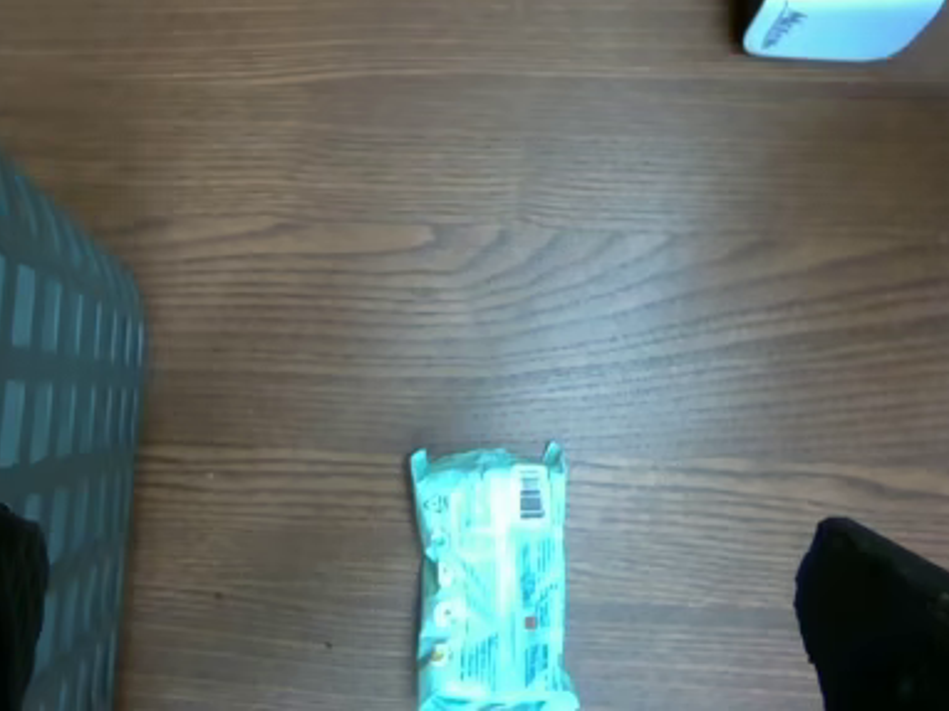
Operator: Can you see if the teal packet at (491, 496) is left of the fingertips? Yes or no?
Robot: no
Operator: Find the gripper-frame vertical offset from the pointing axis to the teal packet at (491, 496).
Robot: 0.201 m down
